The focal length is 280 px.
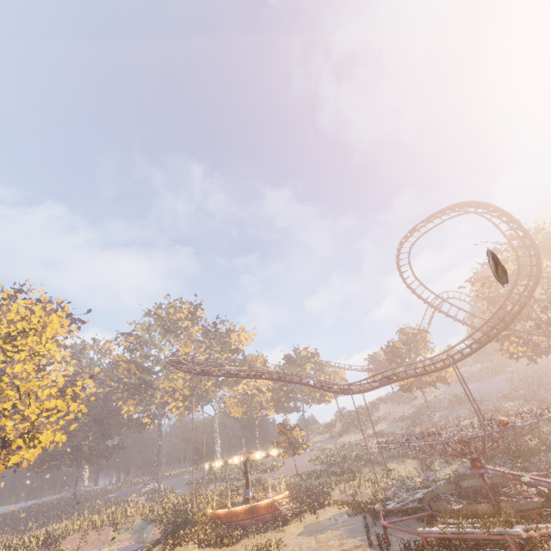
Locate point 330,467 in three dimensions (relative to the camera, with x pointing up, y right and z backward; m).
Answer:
(-27.41, 7.79, -39.25)

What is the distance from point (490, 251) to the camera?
2307mm

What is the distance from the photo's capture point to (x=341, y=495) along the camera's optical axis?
27.2 metres

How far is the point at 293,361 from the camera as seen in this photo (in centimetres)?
6200

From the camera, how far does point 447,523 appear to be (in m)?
12.1

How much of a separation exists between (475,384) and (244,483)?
52085 millimetres

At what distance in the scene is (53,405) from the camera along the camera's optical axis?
2059cm

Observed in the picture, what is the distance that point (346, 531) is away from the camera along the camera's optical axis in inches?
668

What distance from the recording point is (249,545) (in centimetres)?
1794

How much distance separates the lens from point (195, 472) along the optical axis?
62.5 meters

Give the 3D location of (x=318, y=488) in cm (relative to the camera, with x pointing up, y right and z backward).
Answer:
(-2387, 487, -3086)

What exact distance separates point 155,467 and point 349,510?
54096mm

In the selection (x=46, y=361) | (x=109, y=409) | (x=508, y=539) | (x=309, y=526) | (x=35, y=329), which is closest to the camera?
(x=508, y=539)

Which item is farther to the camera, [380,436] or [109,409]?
[109,409]

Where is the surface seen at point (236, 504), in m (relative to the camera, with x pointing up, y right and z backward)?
(-21.52, -3.69, -25.94)

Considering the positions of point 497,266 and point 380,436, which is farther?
point 380,436

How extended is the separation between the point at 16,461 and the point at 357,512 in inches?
1072

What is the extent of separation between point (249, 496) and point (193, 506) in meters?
9.55

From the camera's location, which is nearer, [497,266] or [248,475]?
[497,266]

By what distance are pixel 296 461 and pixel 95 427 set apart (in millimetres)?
39140

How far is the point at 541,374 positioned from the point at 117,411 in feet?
289

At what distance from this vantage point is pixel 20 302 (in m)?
23.6

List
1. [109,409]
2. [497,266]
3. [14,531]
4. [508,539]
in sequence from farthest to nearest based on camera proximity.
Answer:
[109,409] → [14,531] → [508,539] → [497,266]
